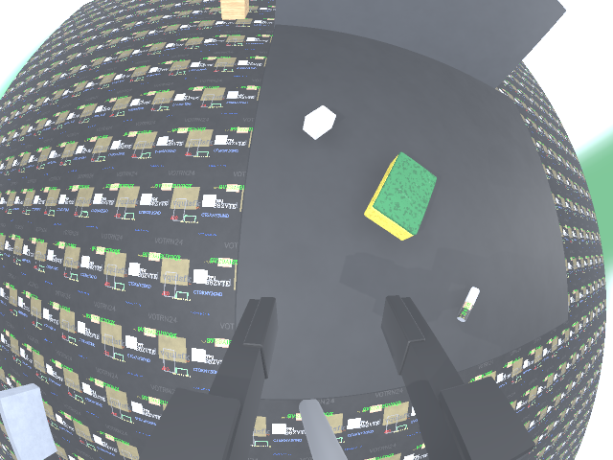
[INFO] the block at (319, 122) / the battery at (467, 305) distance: 0.313 m.
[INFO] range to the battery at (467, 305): 0.263 m.
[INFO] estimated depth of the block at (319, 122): 0.284 m.
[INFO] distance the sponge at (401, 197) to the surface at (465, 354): 0.241 m.
